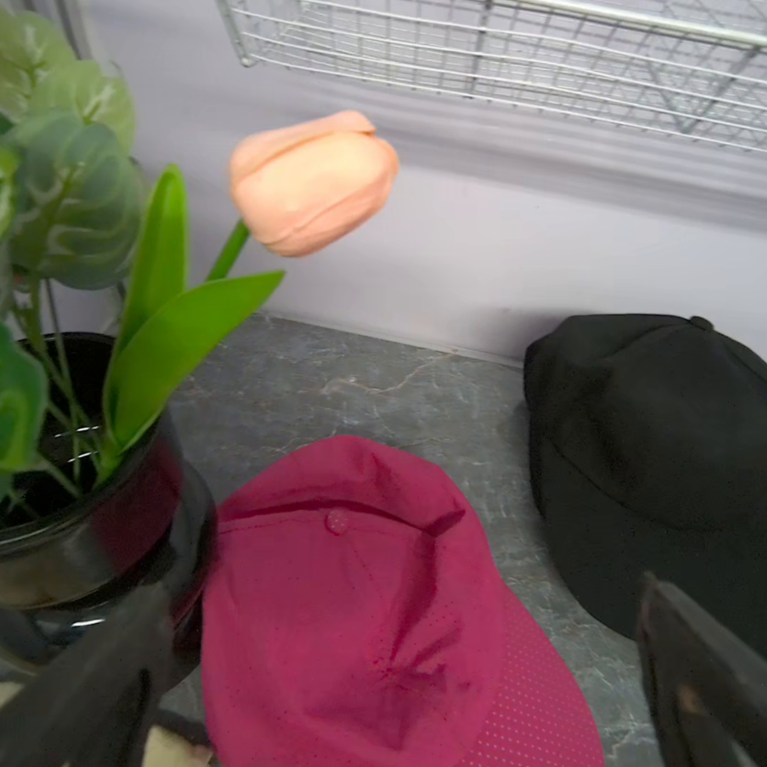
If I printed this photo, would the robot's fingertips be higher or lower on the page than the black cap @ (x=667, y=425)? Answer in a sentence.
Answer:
The robot's fingertips are lower in the photo.
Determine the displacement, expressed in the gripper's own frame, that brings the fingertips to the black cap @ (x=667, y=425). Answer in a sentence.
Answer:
The TCP reaches the black cap @ (x=667, y=425) after a tool-frame translation of 7.1 in right, 3.8 in down and 7.6 in forward.
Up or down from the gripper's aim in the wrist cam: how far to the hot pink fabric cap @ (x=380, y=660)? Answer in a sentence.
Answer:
Measured in the wrist cam image, the hot pink fabric cap @ (x=380, y=660)'s vertical distance from the end effector's aim line is 7.2 in down.
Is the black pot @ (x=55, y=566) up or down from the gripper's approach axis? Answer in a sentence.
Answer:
To aim directly at the black pot @ (x=55, y=566), the end effector must shift, in its own frame, down.
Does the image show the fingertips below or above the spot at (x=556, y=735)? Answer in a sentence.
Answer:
The fingertips appear above the spot at (x=556, y=735) in the image.
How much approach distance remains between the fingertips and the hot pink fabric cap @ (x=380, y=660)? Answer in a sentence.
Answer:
Counting only the direction the gripper points, the hot pink fabric cap @ (x=380, y=660) is ahead of the jaw tips by 4.0 in.
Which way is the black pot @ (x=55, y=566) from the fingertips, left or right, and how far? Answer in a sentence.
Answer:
In the left-right direction, the black pot is displaced from the claw by 4.7 in left.
